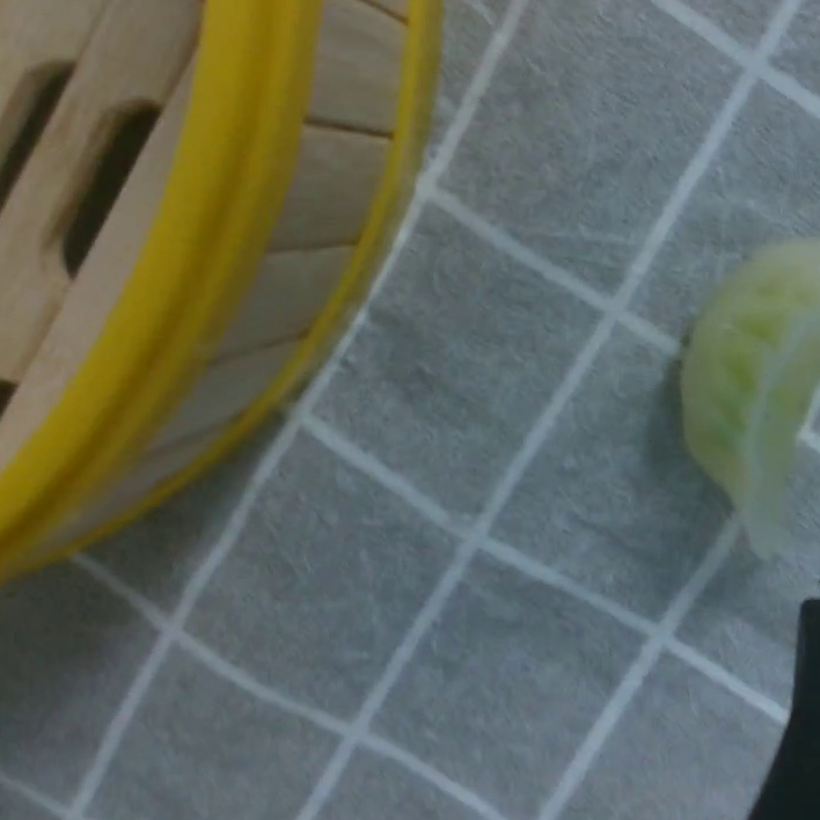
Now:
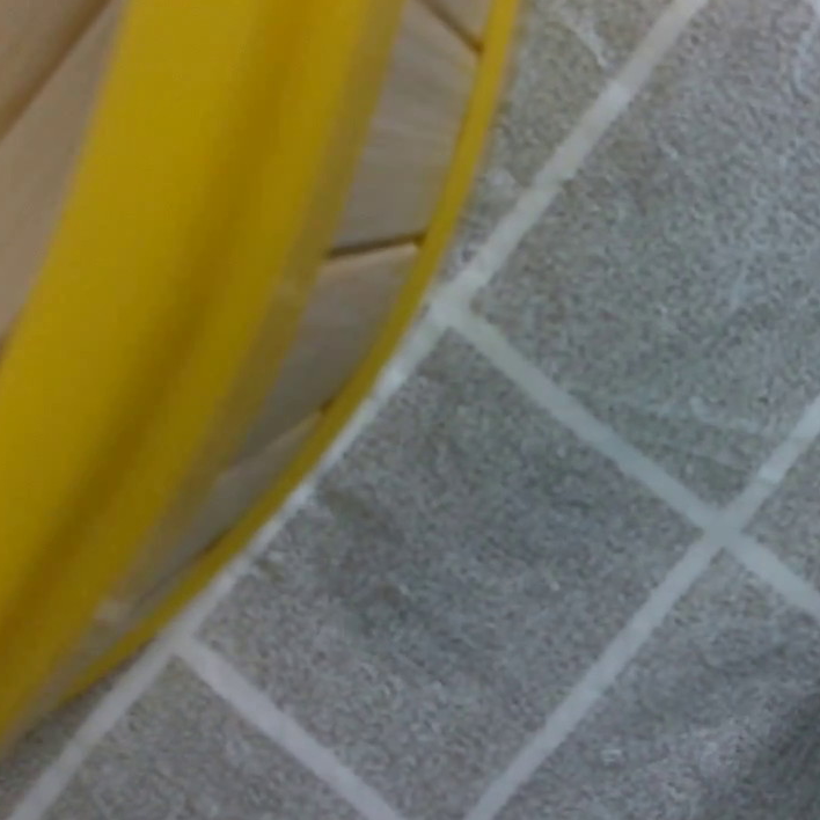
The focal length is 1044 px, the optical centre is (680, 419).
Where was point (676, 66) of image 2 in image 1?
[536, 24]
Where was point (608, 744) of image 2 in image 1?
[565, 451]
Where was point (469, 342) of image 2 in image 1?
[440, 207]
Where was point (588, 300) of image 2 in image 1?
[507, 175]
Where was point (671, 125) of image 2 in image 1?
[538, 60]
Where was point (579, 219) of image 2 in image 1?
[492, 120]
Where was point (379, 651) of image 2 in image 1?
[418, 409]
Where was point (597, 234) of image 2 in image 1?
[505, 134]
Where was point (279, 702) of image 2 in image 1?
[365, 447]
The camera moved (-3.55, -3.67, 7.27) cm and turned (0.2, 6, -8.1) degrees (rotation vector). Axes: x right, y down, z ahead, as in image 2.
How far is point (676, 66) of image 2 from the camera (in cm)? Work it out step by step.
Same point in image 1: (536, 24)
Lens distortion: small
Corrected for the turn = (536, 24) rotated by (-0.2, -6, 8.1) degrees = (482, -3)
Disparity in x = 482 - 676 = -194 px
Pixels from centre = 482 - 680 = -198 px
Depth = (focal length * move right - pixels from centre * move ahead) / disparity = (1044 * (-3.55) - (-198) * 7.27) / (-194) = (-3706.2 - (-1439.46)) / (-194) = -2266.74 / (-194) = 11.7 cm
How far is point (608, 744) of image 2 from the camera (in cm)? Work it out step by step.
Same point in image 1: (565, 451)
Lens distortion: small
Corrected for the turn = (565, 451) rotated by (-0.2, -6, 8.1) degrees = (449, 431)
Disparity in y = 431 - 744 = -313 px
Pixels from centre = 431 - 419 = 12 px
Depth = (focal length * move down - pixels from centre * move ahead) / disparity = (1044 * (-3.67) - 12 * 7.27) / (-313) = (-3831.48 - 87.24) / (-313) = -3918.72 / (-313) = 12.5 cm
